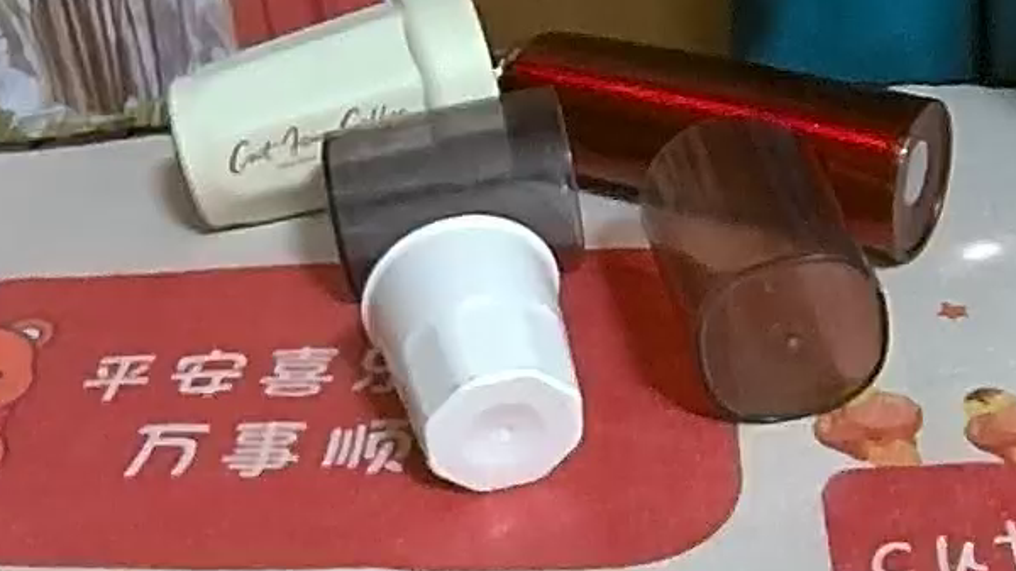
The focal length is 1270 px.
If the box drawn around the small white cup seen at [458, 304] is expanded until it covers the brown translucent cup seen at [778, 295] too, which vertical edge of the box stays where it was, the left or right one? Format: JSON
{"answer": "left"}
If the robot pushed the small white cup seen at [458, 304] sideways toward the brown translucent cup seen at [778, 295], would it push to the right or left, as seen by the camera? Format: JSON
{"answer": "right"}
